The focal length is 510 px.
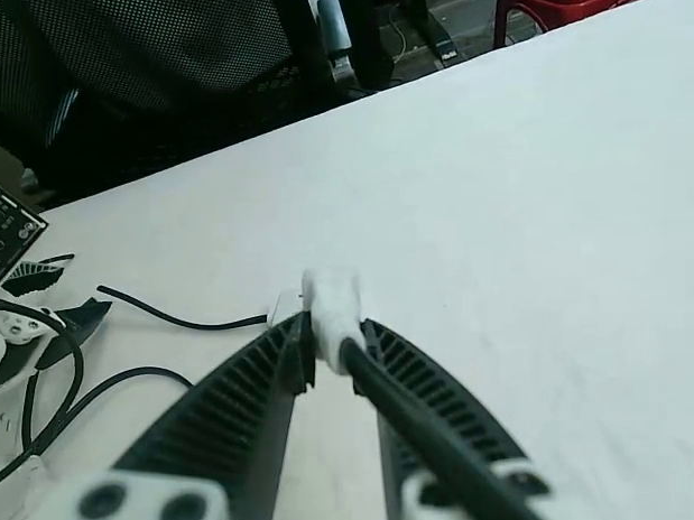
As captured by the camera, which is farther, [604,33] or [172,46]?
[172,46]

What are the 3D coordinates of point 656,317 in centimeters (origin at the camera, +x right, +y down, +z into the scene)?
(14.8, 2.8, 24.9)

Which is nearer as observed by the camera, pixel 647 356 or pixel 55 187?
pixel 647 356

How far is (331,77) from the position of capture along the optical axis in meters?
0.559

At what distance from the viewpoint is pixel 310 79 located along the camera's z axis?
1.818ft

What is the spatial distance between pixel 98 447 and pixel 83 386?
46 mm

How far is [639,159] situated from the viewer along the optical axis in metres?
0.301

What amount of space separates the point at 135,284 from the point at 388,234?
0.182 m

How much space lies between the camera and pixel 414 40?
41.94 inches

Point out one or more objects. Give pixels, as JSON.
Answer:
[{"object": "white socket block", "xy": [326, 294]}]

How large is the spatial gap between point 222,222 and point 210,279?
47mm

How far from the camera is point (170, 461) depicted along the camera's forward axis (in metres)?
0.082

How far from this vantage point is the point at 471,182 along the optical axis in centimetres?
32.4

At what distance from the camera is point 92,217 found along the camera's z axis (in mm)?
406

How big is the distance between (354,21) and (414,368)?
29.84 inches

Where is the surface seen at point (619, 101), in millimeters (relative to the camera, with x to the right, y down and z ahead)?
(174, -102, 329)

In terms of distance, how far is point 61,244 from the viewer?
39.8cm

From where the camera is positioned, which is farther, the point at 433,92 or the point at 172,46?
the point at 172,46
